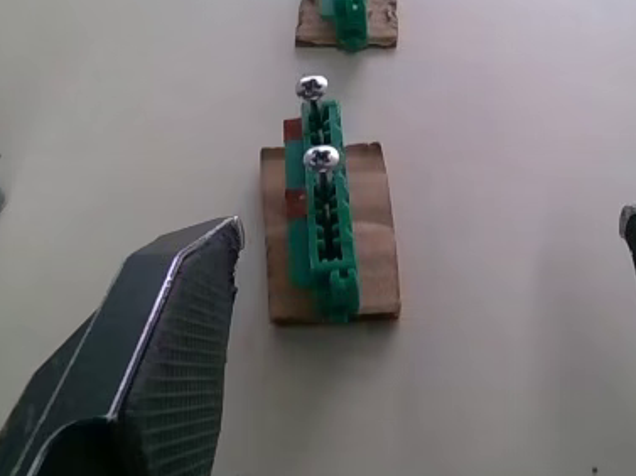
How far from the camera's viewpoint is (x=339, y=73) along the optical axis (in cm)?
17.0

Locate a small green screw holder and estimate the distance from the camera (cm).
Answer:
[326,233], 12.3 cm

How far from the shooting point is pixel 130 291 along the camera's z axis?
0.251ft

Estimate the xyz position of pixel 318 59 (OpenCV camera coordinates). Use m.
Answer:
(0.000, -0.047, 0.174)

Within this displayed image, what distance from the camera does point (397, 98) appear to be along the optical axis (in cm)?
16.3

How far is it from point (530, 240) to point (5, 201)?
116 mm

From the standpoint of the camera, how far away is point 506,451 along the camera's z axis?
0.363 ft

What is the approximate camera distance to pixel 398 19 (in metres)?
0.181

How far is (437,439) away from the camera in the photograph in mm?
114

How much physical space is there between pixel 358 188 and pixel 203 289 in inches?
2.42

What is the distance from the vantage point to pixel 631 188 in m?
0.139

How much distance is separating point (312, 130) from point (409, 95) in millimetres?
41

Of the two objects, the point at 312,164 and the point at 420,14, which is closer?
the point at 312,164

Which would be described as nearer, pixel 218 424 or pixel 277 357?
pixel 218 424

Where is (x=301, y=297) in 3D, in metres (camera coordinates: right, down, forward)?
(-0.003, 0.012, 0.130)

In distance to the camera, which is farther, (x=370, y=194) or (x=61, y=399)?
(x=370, y=194)

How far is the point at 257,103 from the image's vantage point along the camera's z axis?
166 millimetres
